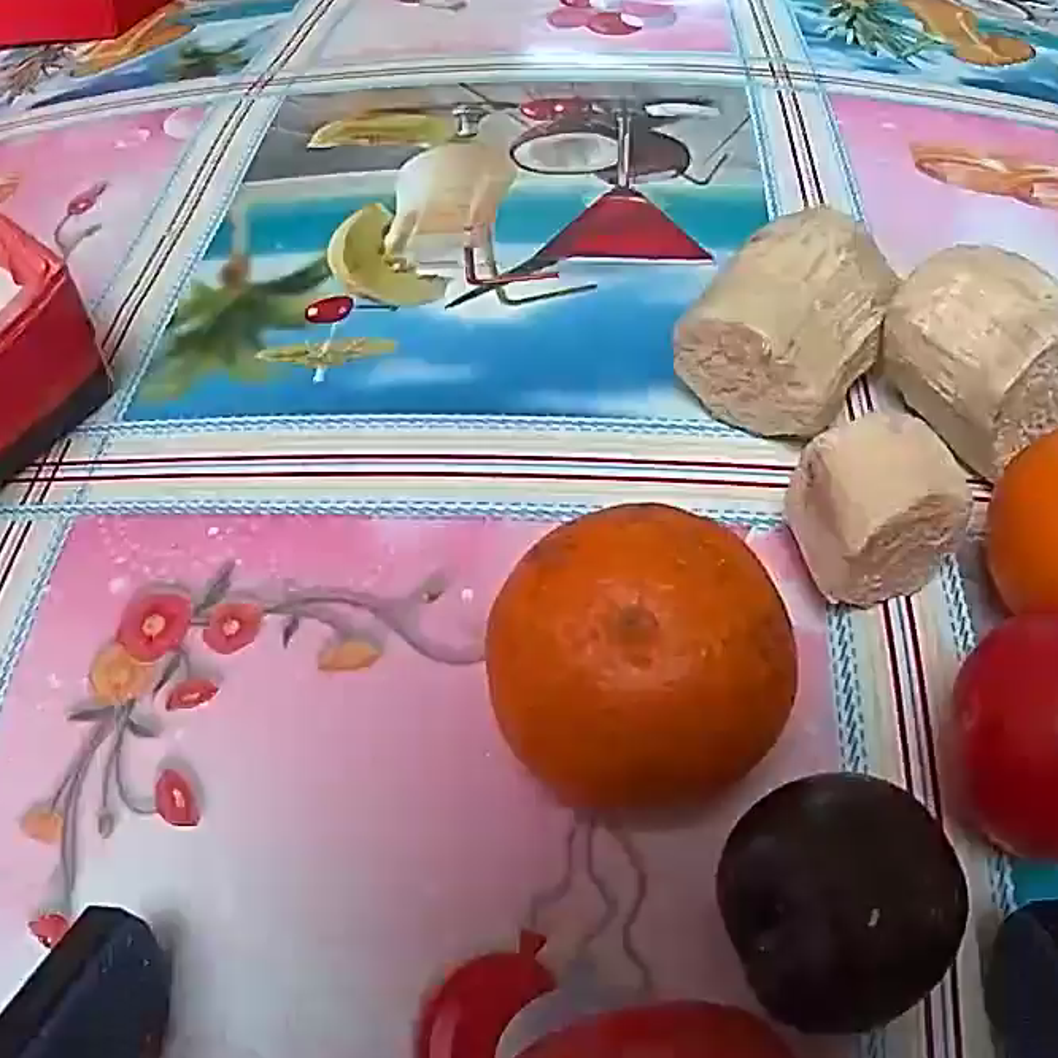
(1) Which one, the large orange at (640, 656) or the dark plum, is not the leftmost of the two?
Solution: the dark plum
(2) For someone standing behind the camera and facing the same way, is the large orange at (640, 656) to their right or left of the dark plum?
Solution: left
